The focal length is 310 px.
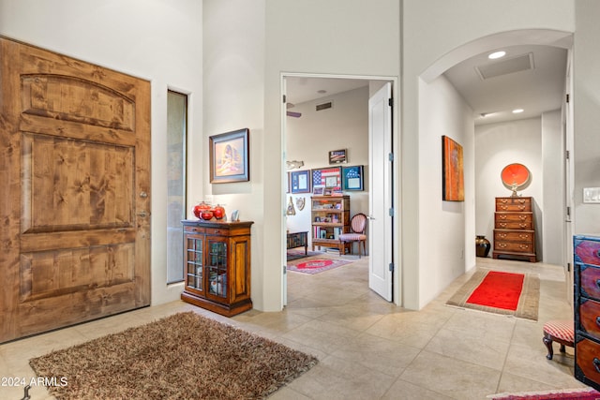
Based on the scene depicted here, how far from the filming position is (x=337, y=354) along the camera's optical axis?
241cm

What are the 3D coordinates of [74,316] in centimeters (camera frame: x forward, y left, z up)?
(299, 216, -111)

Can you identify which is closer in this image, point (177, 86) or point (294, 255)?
point (177, 86)

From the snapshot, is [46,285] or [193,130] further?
[193,130]

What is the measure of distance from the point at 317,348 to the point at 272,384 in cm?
63

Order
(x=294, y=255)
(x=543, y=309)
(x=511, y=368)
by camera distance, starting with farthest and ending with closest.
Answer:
(x=294, y=255), (x=543, y=309), (x=511, y=368)

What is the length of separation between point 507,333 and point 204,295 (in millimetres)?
3049

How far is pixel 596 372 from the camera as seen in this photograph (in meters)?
1.98

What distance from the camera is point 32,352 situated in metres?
2.47

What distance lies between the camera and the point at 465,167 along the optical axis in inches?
215

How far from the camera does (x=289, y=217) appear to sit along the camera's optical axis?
8445 mm

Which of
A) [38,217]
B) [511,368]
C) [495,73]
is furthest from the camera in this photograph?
[495,73]

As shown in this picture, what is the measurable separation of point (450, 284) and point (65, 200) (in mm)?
4816

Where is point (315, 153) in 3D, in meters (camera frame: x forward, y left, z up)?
(7.96, -0.40, 1.20)

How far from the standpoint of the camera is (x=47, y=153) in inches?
113

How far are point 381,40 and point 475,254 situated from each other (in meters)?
5.15

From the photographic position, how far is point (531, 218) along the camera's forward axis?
6.23 m

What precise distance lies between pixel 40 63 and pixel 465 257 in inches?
243

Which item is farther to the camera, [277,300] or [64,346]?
[277,300]

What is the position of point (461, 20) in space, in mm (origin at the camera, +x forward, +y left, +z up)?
(3033, -1574, 1752)

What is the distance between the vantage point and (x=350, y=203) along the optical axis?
738cm

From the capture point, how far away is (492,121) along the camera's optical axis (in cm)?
684

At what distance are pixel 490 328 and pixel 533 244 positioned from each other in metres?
4.37
